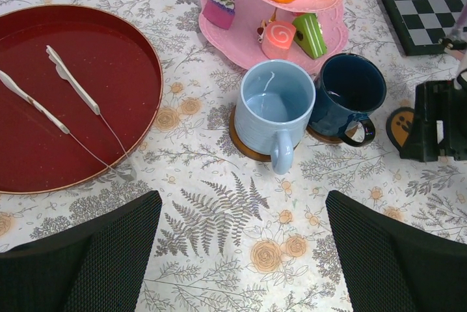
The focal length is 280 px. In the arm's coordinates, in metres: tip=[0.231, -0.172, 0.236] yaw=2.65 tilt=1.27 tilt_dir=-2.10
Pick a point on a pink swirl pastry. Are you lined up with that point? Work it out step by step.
Pink swirl pastry: pixel (279, 33)
Spot straight below the gripper: (226, 240)
Gap right in the picture ≈ 0.070 m
Gap up in the picture ≈ 0.311 m
Picture right, in the arm's axes = (cos(yaw), sin(yaw)) = (cos(2.65), sin(2.65)) = (-0.882, 0.472)
Picture up, in the arm's axes = (-sin(yaw), cos(yaw)) = (-0.472, -0.882)
Move = gap right · picture right + gap up · picture up = 0.070 · (-0.882, 0.472) + 0.311 · (-0.472, -0.882) = (-0.209, -0.241) m
Target = tip + move = (0.231, -0.172) + (-0.209, -0.241) = (0.022, -0.413) m
Distance to move = √((-0.209)² + (-0.241)²) = 0.319 m
Lined up (within 0.02 m)? 0.319 ≥ 0.02, so no
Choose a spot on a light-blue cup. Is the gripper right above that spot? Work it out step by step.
Light-blue cup: pixel (275, 103)
Spot straight below the gripper: (226, 240)
Gap right in the picture ≈ 0.065 m
Gap up in the picture ≈ 0.195 m
Picture right, in the arm's axes = (cos(yaw), sin(yaw)) = (cos(2.65), sin(2.65)) = (-0.882, 0.472)
Picture up, in the arm's axes = (-sin(yaw), cos(yaw)) = (-0.472, -0.882)
Move = gap right · picture right + gap up · picture up = 0.065 · (-0.882, 0.472) + 0.195 · (-0.472, -0.882) = (-0.149, -0.141) m
Target = tip + move = (0.231, -0.172) + (-0.149, -0.141) = (0.082, -0.313) m
Distance to move = √((-0.149)² + (-0.141)²) = 0.205 m
Lined up (within 0.02 m)? 0.205 ≥ 0.02, so no
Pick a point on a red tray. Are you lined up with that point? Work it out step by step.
Red tray: pixel (30, 160)
Spot straight below the gripper: (226, 240)
Gap right in the picture ≈ -0.260 m
Gap up in the picture ≈ 0.094 m
Picture right, in the arm's axes = (cos(yaw), sin(yaw)) = (cos(2.65), sin(2.65)) = (-0.882, 0.472)
Picture up, in the arm's axes = (-sin(yaw), cos(yaw)) = (-0.472, -0.882)
Move = gap right · picture right + gap up · picture up = -0.260 · (-0.882, 0.472) + 0.094 · (-0.472, -0.882) = (0.185, -0.206) m
Target = tip + move = (0.231, -0.172) + (0.185, -0.206) = (0.416, -0.378) m
Distance to move = √(0.185² + (-0.206)²) = 0.277 m
Lined up (within 0.02 m)? 0.277 ≥ 0.02, so no
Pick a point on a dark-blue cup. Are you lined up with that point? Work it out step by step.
Dark-blue cup: pixel (350, 83)
Spot straight below the gripper: (226, 240)
Gap right in the picture ≈ 0.168 m
Gap up in the picture ≈ 0.215 m
Picture right, in the arm's axes = (cos(yaw), sin(yaw)) = (cos(2.65), sin(2.65)) = (-0.882, 0.472)
Picture up, in the arm's axes = (-sin(yaw), cos(yaw)) = (-0.472, -0.882)
Move = gap right · picture right + gap up · picture up = 0.168 · (-0.882, 0.472) + 0.215 · (-0.472, -0.882) = (-0.250, -0.110) m
Target = tip + move = (0.231, -0.172) + (-0.250, -0.110) = (-0.019, -0.282) m
Distance to move = √((-0.250)² + (-0.110)²) = 0.273 m
Lined up (within 0.02 m)? 0.273 ≥ 0.02, so no
